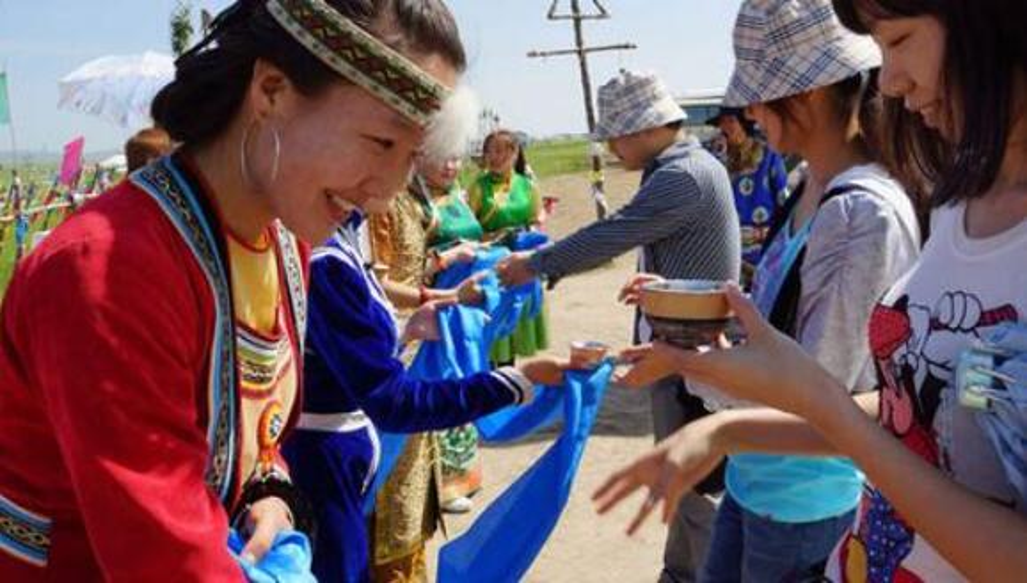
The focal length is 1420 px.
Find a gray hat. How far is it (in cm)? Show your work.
Pixel: (635, 105)
Opposite edges: (599, 114), (672, 98)
Apparent size = sqrt((672 - 599)^2 + (114 - 98)^2) = 75 px
Physical size: about 25.0 cm
Distance from the camera = focal length * physical size / apparent size = 1420 * 25.0 / 75 = 473.3 cm
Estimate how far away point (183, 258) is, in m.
2.412
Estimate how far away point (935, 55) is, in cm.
241.6
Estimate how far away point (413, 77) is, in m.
2.540
